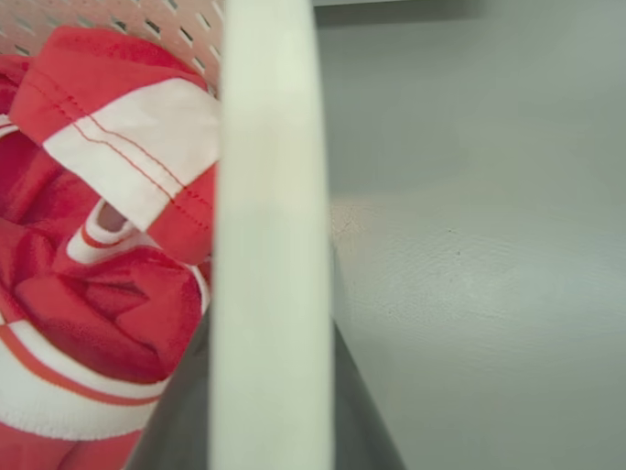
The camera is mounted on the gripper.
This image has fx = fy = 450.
Estimate the camera's range to the surface at x=589, y=333. Round it. Reply in plain English.
Looks like 28 centimetres.

Along the viewing direction, how far away is the surface at x=601, y=302? Round it. Reply in plain English.
Its depth is about 28 centimetres.

what is distance of the surface at x=575, y=449 to the camera
Round it. Reply in plain English.
26 centimetres from the camera.

